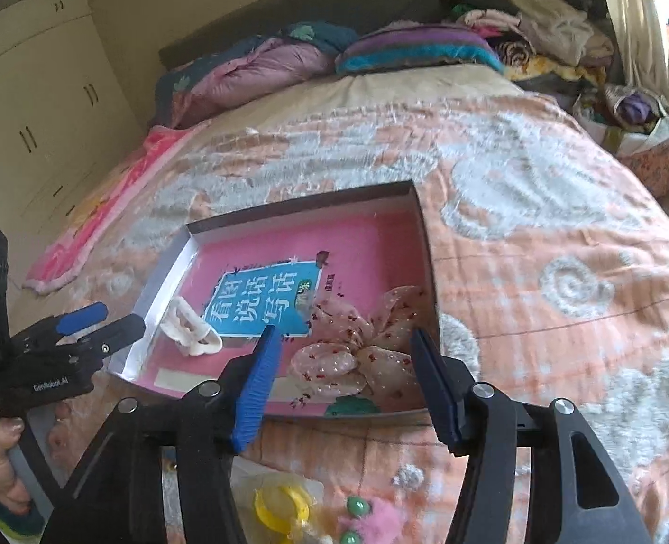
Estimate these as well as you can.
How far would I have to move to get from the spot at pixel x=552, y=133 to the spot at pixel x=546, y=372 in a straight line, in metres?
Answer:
0.426 metres
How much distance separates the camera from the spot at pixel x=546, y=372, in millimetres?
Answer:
155 millimetres
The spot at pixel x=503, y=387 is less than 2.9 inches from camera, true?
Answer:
No
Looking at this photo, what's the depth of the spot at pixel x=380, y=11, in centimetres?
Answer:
123.6 centimetres
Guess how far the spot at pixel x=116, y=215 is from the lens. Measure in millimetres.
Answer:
636 millimetres
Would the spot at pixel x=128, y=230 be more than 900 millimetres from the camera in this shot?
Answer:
No
